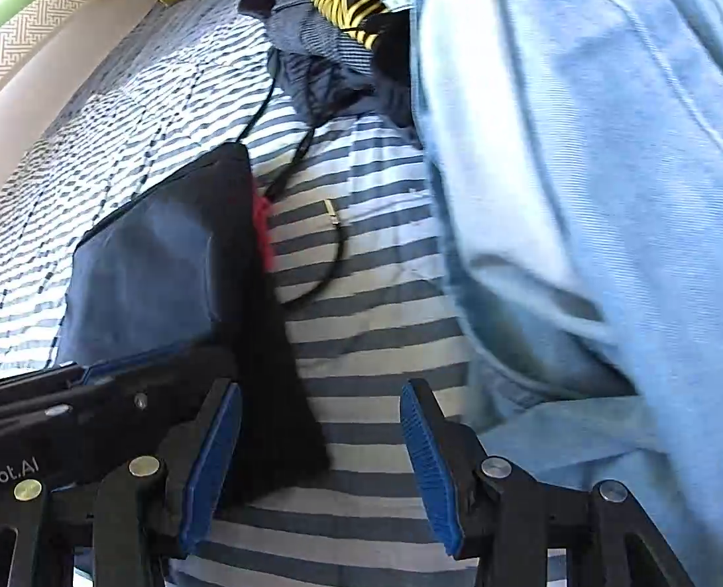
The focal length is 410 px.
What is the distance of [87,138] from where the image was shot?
0.536 meters

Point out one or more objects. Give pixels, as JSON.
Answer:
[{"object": "thin black cord", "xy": [340, 249]}]

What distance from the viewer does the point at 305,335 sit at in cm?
20.0

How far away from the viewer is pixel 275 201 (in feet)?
0.828

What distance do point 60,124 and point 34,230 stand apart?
51.5cm

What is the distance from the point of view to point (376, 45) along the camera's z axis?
0.176 m

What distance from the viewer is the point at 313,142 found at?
0.266 metres

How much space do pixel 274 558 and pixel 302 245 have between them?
0.535ft

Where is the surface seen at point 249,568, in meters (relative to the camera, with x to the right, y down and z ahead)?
(-0.046, 0.124, 0.147)

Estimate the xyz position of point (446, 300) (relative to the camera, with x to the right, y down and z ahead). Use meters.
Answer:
(0.038, 0.003, 0.179)

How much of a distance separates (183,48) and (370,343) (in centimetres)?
67.3

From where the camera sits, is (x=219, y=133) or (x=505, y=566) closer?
(x=505, y=566)

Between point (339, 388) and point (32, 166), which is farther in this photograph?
point (32, 166)

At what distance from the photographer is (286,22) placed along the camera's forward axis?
0.254 m

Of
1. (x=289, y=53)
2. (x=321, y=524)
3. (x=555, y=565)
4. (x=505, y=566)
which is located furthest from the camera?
(x=289, y=53)

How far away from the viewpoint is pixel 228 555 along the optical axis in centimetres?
15.3

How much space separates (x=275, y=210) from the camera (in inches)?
9.76

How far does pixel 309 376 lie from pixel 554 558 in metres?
0.135
